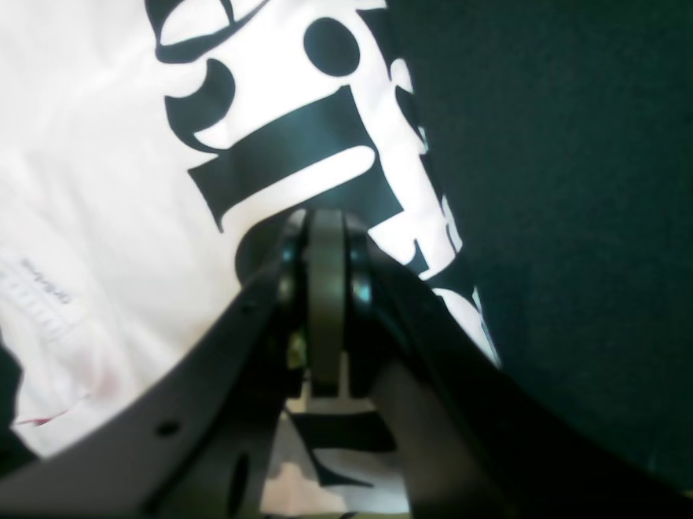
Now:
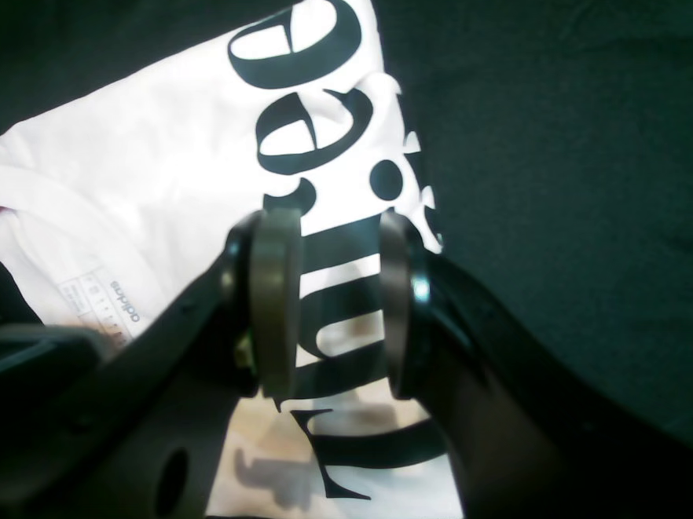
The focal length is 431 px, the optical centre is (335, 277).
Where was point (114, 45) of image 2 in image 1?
out of view
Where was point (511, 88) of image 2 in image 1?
out of view
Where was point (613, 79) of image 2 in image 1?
out of view
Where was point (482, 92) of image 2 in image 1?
out of view
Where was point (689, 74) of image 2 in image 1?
out of view
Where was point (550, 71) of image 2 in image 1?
out of view
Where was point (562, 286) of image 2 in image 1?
[615, 192]
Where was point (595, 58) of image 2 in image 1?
out of view
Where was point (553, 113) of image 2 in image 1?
out of view
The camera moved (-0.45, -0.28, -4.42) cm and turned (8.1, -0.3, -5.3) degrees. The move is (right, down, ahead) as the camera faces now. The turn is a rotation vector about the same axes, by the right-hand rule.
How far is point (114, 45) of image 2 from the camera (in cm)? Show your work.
Same point in image 1: out of view, so can't triangulate
Depth: about 24.5 cm
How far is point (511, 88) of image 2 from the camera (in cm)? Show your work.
Same point in image 1: out of view, so can't triangulate
Depth: about 18.6 cm
